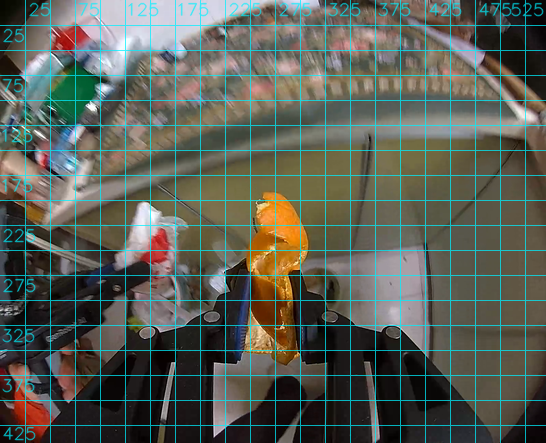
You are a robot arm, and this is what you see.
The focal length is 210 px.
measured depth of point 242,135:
0.22 m
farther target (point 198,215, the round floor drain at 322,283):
the round floor drain at 322,283
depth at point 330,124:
0.22 m
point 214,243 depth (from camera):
0.68 m
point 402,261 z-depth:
0.72 m
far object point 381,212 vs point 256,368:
point 256,368
